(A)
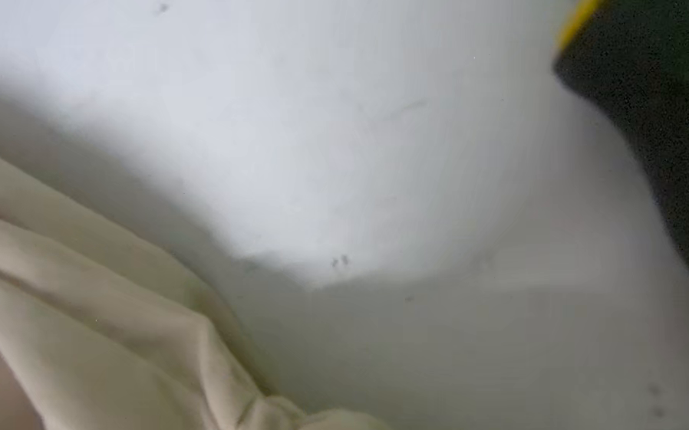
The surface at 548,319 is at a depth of 8 cm.
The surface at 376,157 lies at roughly 9 cm from the camera.
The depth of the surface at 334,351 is 10 cm.
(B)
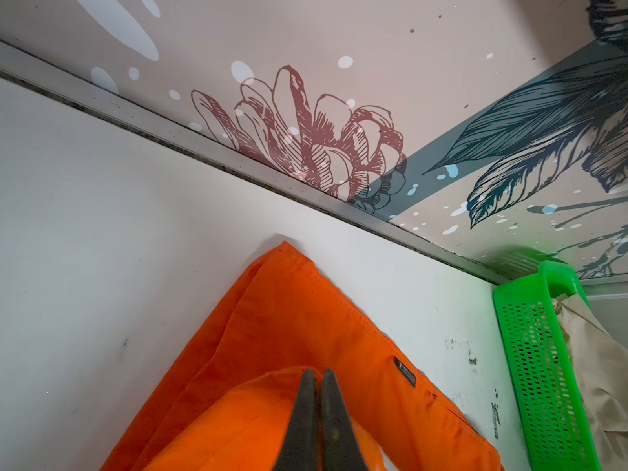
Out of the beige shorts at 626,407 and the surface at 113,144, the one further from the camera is the beige shorts at 626,407.
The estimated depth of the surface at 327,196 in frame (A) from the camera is 10 cm.
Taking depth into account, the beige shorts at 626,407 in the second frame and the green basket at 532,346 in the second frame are 16 cm apart.
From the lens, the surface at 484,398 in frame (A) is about 9 cm away.
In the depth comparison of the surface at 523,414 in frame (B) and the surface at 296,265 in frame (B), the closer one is the surface at 296,265 in frame (B).
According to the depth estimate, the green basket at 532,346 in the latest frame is 46 cm from the camera.
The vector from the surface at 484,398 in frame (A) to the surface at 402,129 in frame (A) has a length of 5 cm.
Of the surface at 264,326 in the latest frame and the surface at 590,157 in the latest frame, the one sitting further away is the surface at 590,157 in the latest frame.
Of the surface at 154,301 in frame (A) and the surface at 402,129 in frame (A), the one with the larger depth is the surface at 154,301 in frame (A).
